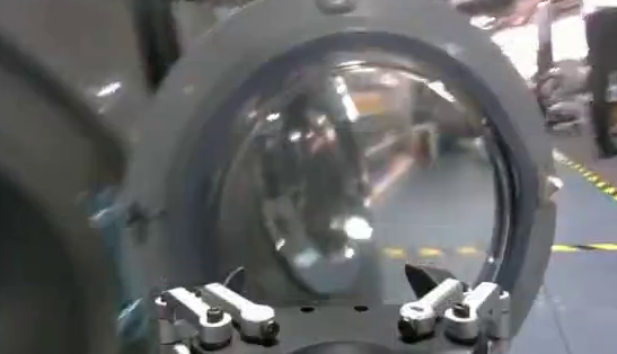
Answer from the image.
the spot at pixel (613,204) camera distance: 204 cm
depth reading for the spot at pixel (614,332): 100 cm
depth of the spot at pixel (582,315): 110 cm
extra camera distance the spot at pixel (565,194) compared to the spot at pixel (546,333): 139 cm
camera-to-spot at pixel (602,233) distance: 167 cm
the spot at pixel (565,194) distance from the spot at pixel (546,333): 176 cm
